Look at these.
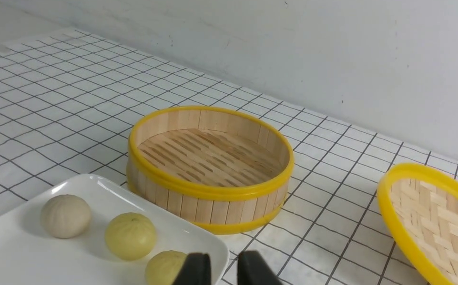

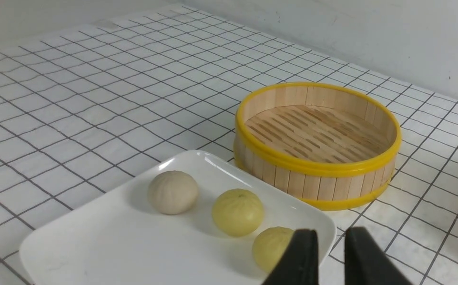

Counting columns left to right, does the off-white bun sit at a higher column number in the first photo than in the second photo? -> no
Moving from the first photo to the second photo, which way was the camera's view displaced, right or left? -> left
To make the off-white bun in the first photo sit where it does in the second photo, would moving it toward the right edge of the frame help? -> yes
